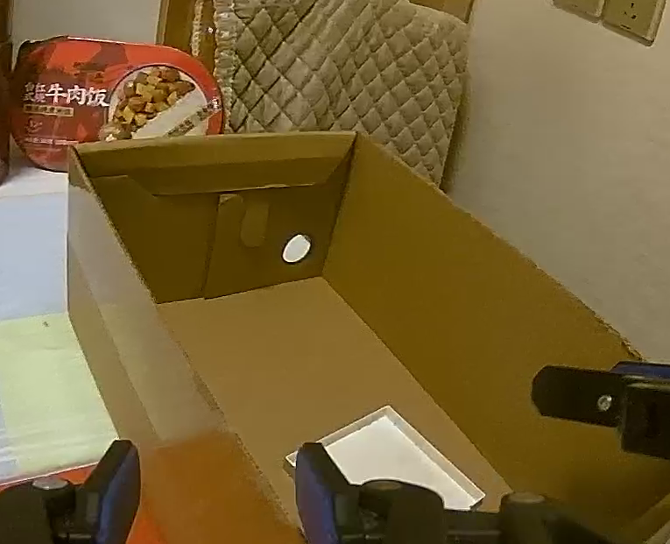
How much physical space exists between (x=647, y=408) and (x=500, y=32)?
0.879 metres

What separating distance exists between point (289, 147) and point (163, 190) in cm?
9.2

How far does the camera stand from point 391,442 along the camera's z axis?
398 millimetres

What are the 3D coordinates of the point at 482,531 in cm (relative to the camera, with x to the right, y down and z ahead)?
(2.5, 4.1, 9.8)

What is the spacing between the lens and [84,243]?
0.342 meters

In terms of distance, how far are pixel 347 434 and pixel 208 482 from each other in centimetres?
17.5

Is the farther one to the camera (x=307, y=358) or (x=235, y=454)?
(x=307, y=358)

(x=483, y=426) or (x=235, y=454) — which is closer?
(x=235, y=454)

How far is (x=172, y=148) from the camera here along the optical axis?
1.286ft

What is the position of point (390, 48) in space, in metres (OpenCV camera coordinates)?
(0.078, -0.289, 0.819)

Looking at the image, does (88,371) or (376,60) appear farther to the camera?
(376,60)

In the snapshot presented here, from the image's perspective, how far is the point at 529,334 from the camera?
1.214ft

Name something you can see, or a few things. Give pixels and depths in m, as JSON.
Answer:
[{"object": "cardboard box", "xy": [397, 197], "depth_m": 0.449}]

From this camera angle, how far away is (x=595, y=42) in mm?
812

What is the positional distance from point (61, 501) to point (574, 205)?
898 mm

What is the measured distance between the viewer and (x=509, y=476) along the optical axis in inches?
15.57

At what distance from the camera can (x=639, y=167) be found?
0.802 metres

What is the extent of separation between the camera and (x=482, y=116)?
39.02 inches
